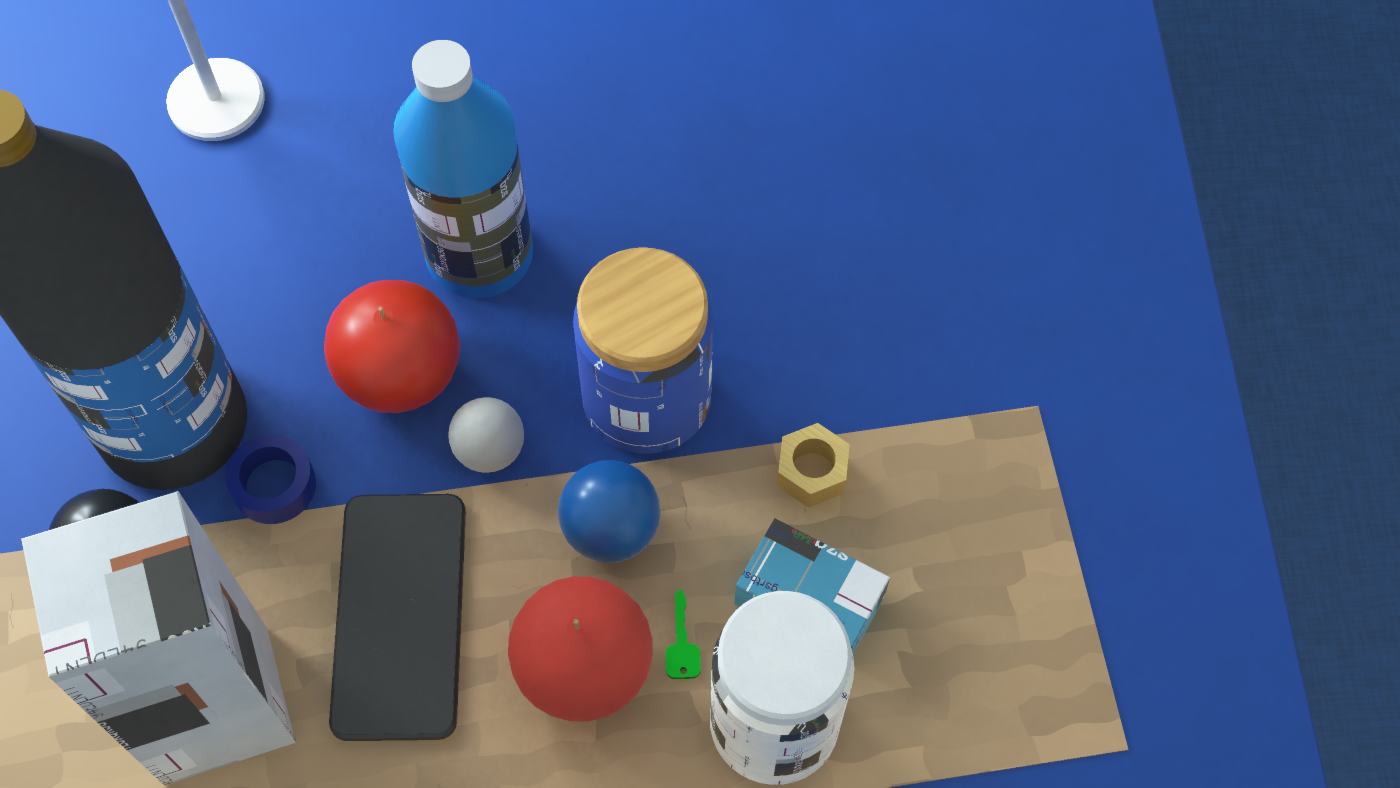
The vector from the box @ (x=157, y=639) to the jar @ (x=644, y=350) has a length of 11.4 in.
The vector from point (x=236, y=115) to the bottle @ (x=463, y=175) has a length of 9.5 in.
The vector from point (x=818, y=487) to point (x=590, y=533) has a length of 5.3 in.
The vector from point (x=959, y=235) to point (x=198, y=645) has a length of 21.0 in.
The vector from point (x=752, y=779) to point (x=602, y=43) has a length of 19.3 in.
